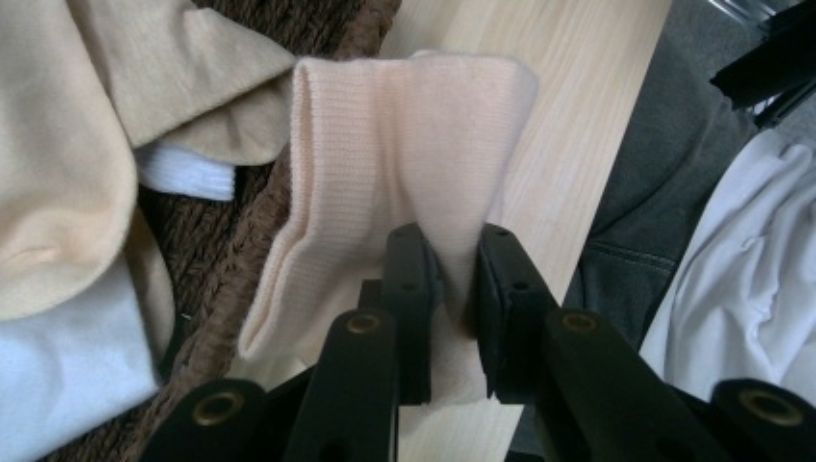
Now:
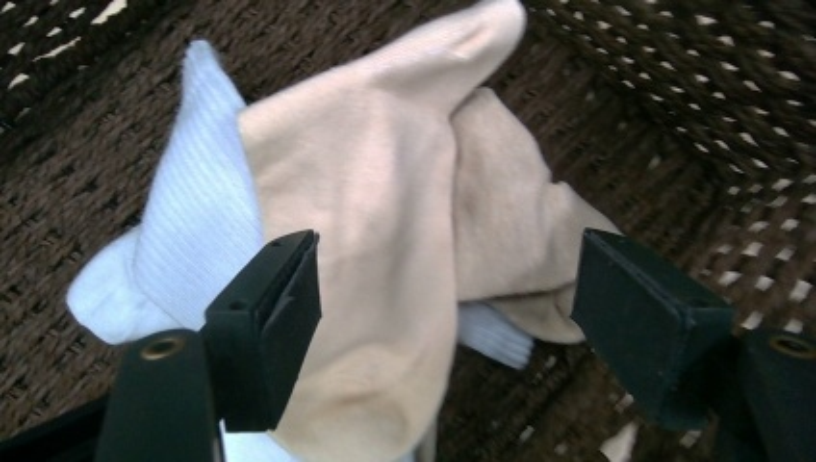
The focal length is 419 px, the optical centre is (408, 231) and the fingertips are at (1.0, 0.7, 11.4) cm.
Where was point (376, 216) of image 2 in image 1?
out of view
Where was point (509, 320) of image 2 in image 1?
[199, 155]
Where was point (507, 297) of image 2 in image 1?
[176, 129]
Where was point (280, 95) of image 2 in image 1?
out of view
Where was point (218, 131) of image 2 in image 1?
out of view
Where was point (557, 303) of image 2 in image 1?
[242, 127]
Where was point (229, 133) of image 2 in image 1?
out of view
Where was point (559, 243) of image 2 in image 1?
[209, 64]
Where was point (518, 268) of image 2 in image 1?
[173, 96]
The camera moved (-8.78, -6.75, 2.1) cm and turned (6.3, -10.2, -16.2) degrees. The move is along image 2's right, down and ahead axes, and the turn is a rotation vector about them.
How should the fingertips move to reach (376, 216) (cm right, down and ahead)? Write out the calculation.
Match in image 1: out of view, so can't triangulate
Depth by eye ≈ 14.2 cm
Right of the camera = (x - centre x) * depth / focal length = (376 - 408) * 14.2 / 419 = -1.1 cm
Down from the camera = (y - centre y) * depth / focal length = (216 - 231) * 14.2 / 419 = -0.5 cm
Offset = (right, down, depth) - fingertips = (-1.1, -0.5, 14.2) - (1.0, 0.7, 11.4) = (-2.1, -1.2, 2.8) cm
If I closed now, would that point be between the fingertips? no
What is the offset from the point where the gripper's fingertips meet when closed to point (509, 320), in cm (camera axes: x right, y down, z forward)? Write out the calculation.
Match in image 1: (199, 155)
Lens distortion: small
Without the rotation = (199, 155) rotated by (-6.3, 10.2, 16.2) degrees = (308, 164)
Disparity in x = 308 - 509 = -201 px
Pixels from centre = 308 - 408 = -100 px
Depth = (focal length * move right - pixels from centre * move ahead) / disparity = (419 * (-8.78) - (-100) * 2.1) / (-201) = (-3678.82 - (-210)) / (-201) = -3468.82 / (-201) = 17.3 cm
Right of the camera = (x - centre x) * depth / focal length = (509 - 408) * 17.3 / 419 = 4.2 cm
Down from the camera = (y - centre y) * depth / focal length = (320 - 231) * 17.3 / 419 = 3.7 cm
Offset = (right, down, depth) - fingertips = (4.2, 3.7, 17.3) - (1.0, 0.7, 11.4) = (3.2, 3.0, 5.9) cm
If I closed now, would that point be between the fingertips? no
